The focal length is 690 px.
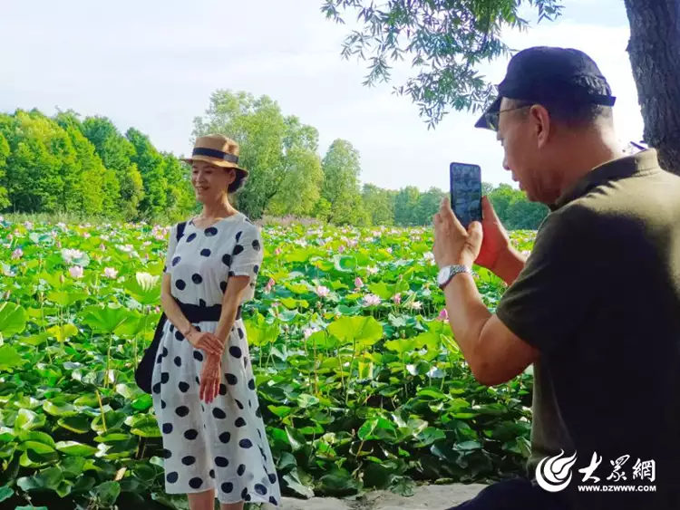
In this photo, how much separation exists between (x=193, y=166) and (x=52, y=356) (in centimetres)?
232

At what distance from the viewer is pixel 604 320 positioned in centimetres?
105

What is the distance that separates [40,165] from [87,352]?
159 ft

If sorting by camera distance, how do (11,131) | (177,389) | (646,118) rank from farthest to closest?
(11,131), (646,118), (177,389)

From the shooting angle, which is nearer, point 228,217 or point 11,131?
point 228,217

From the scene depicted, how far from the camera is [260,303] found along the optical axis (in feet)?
18.0

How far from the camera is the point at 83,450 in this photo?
8.82 ft

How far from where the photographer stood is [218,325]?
7.39 ft

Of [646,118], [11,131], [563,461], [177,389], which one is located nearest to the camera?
[563,461]

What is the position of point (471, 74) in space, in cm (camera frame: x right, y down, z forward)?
(117, -160, 617)

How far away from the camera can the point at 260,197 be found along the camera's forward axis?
4381 cm

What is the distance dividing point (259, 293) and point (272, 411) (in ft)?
10.4

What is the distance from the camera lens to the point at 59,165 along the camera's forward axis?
47.7 meters

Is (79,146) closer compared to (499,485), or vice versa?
(499,485)

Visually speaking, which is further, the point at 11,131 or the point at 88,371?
the point at 11,131

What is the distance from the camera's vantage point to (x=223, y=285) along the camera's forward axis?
2291 mm

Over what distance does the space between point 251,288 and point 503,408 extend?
66.8 inches

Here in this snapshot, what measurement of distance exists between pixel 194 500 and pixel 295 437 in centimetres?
67

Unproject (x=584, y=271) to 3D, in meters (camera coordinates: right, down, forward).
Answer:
(0.36, 0.02, 1.03)

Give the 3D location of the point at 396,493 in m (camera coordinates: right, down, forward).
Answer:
(0.23, 0.95, 2.77)

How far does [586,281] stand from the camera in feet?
3.40

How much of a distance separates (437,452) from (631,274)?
7.13ft

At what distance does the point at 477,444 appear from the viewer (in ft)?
9.98
